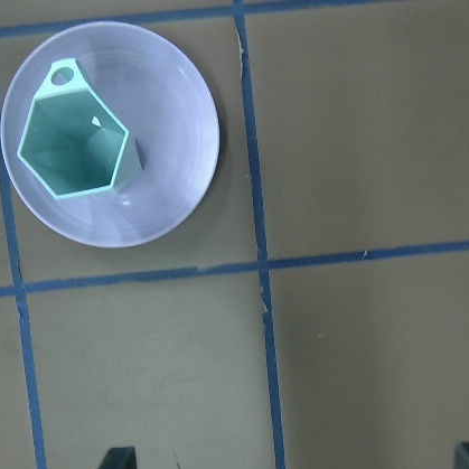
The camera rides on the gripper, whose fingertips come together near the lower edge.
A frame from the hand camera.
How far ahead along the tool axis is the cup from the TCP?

33.5 cm

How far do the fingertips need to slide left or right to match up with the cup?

17.9 cm to the left

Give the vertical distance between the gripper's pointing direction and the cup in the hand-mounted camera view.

13.4 cm up

